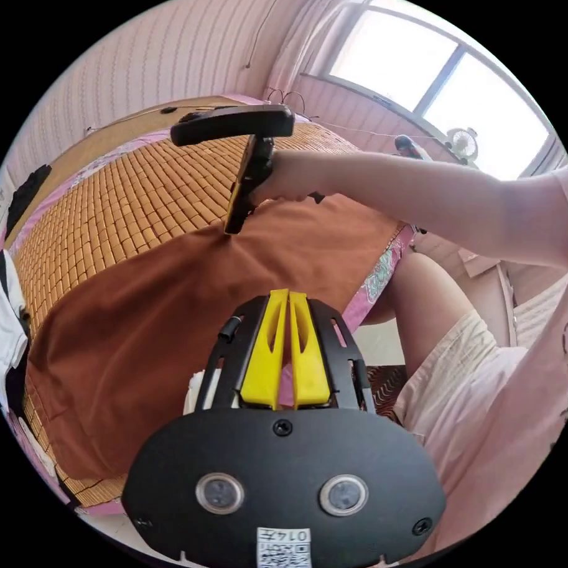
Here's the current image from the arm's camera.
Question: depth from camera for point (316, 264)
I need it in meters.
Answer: 0.287 m.

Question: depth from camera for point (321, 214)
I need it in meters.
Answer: 0.355 m.

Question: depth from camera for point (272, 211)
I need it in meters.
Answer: 0.321 m.

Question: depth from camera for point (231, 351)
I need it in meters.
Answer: 0.075 m.

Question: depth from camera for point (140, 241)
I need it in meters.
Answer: 0.240 m.

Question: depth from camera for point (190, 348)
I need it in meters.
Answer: 0.176 m.

